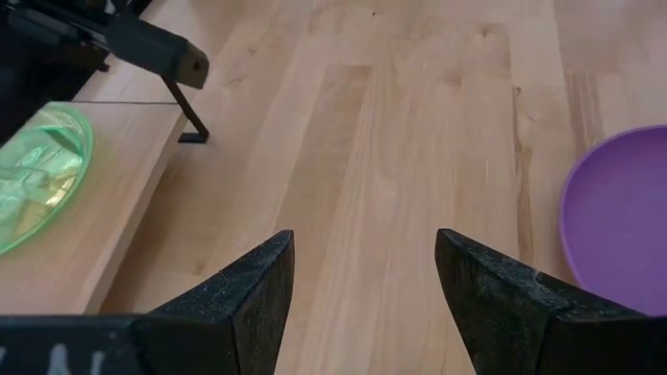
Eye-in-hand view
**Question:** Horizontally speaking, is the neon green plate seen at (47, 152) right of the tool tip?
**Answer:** No

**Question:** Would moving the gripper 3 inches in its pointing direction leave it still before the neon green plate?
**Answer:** Yes

